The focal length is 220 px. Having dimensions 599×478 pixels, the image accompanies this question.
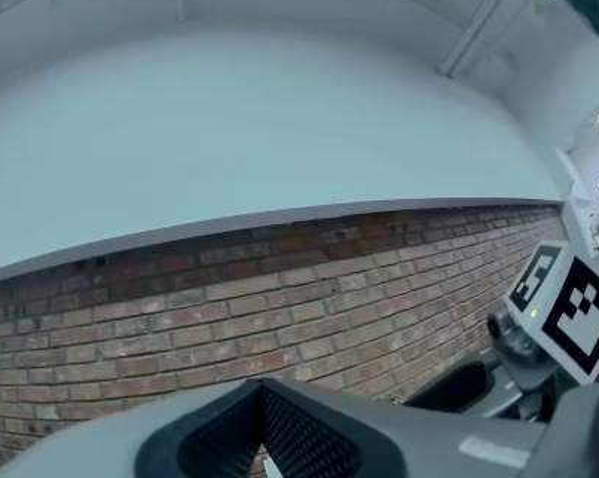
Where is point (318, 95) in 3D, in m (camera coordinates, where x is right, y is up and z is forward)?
(0.102, 0.625, 0.932)

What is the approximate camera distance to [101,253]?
490 millimetres

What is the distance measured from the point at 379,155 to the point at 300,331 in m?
0.711

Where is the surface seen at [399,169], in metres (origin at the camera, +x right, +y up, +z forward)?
(0.388, 0.271, 0.866)

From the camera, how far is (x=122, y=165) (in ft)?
1.787

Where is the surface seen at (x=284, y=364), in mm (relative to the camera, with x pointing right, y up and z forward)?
(-32, -360, 583)

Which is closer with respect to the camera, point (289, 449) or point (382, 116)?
point (289, 449)

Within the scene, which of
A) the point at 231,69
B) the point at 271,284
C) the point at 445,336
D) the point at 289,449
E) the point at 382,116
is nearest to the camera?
the point at 289,449

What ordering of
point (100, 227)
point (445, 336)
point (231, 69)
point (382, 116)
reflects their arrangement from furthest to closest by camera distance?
point (382, 116) > point (231, 69) > point (445, 336) > point (100, 227)

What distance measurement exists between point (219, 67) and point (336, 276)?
1.026 meters

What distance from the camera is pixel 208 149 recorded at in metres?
0.650

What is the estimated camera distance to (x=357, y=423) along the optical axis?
2.39 inches

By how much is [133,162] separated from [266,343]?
0.687 metres

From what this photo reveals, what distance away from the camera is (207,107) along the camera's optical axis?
2.393 feet

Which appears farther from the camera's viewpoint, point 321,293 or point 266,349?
point 321,293

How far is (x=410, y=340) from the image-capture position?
737 millimetres

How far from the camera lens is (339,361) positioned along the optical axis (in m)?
0.634

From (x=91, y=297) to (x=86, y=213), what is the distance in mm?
264

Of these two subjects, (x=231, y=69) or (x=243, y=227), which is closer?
(x=243, y=227)

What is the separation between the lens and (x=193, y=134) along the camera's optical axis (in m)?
0.661

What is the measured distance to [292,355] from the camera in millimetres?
601

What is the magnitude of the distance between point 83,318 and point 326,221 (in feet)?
2.873

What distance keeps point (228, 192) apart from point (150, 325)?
17.62 inches
